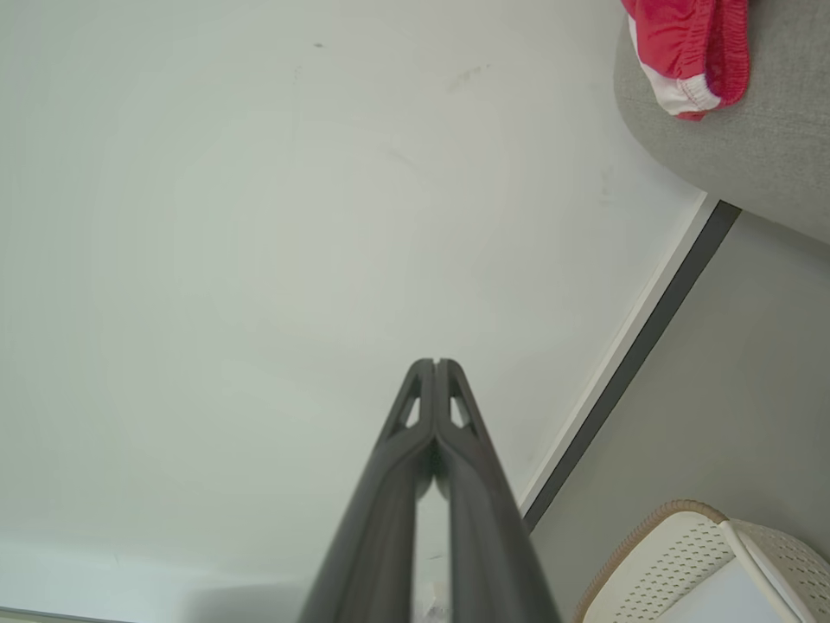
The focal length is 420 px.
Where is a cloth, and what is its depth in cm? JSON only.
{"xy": [686, 31], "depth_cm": 22.1}
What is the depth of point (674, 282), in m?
0.634
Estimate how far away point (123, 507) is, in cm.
78.1
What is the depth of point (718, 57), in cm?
21.7
